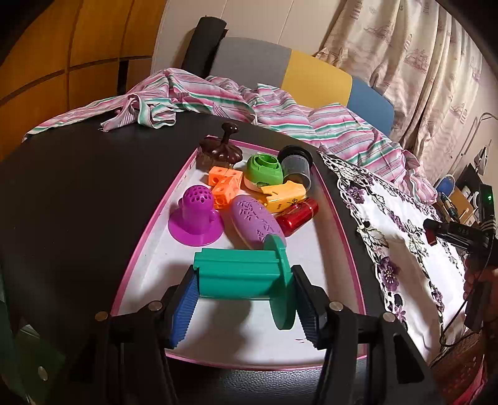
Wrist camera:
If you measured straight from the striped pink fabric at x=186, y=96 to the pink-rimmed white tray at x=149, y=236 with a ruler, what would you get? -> ~44.0 cm
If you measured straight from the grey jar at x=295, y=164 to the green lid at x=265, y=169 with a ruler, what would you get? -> ~5.4 cm
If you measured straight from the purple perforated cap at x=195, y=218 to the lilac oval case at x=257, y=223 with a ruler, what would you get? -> ~5.6 cm
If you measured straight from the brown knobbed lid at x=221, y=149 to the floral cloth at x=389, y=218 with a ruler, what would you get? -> ~36.7 cm
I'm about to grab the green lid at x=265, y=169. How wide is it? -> It's about 5.0 cm across.
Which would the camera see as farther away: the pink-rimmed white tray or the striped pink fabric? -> That would be the striped pink fabric.
